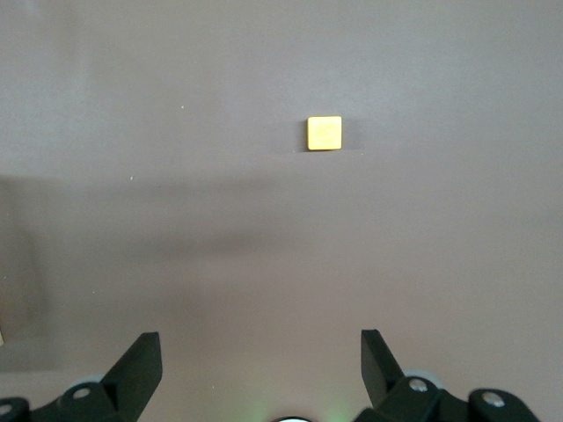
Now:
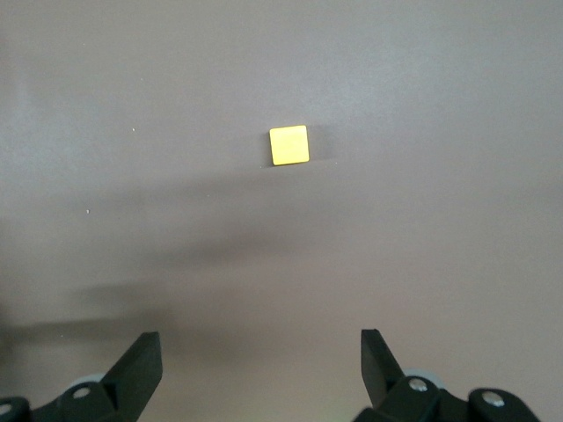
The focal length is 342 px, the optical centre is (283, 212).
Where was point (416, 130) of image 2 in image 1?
[436, 130]
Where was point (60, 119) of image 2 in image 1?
[116, 92]
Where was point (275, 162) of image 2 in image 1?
[310, 147]
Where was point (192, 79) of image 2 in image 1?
[241, 67]
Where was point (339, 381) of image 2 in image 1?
[345, 353]
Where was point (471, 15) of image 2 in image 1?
[493, 33]
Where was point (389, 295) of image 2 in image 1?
[397, 277]
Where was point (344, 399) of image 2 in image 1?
[347, 370]
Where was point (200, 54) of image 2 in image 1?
[250, 44]
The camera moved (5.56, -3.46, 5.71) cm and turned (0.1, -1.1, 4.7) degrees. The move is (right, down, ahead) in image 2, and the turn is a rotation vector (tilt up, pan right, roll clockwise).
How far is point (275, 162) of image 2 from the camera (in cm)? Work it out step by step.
In image 1: (310, 147)
Lens distortion: small
Without the rotation = (310, 147) rotated by (-0.1, 1.1, -4.7) degrees = (311, 145)
Parallax in x = 311 - 275 = 36 px
Pixels from centre = 311 - 283 = 28 px
Depth = (focal length * move right - pixels from centre * move ahead) / parallax = (342 * 5.56 - 28 * 5.71) / 36 = (1901.52 - 159.88) / 36 = 1741.64 / 36 = 48.4 cm
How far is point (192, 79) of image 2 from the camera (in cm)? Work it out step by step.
In image 1: (241, 67)
Lens distortion: small
Without the rotation = (241, 67) rotated by (-0.1, 1.1, -4.7) degrees = (236, 72)
Parallax in x = 236 - 192 = 44 px
Pixels from centre = 236 - 283 = -47 px
Depth = (focal length * move right - pixels from centre * move ahead) / parallax = (342 * 5.56 - (-47) * 5.71) / 44 = (1901.52 - (-268.37)) / 44 = 2169.89 / 44 = 49.3 cm
